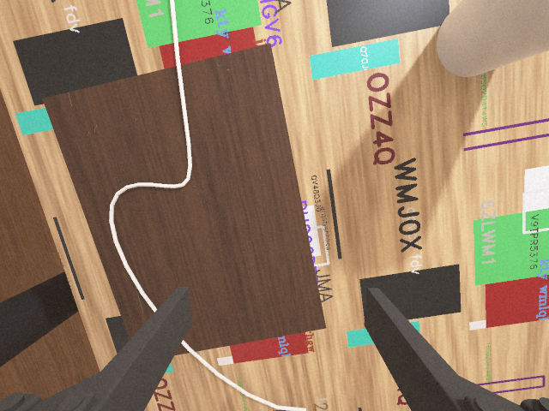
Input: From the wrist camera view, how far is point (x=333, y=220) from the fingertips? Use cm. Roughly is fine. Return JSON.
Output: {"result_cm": 11}
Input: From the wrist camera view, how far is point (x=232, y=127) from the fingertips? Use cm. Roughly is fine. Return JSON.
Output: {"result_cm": 15}
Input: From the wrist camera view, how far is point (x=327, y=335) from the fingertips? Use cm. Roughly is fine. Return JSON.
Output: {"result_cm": 15}
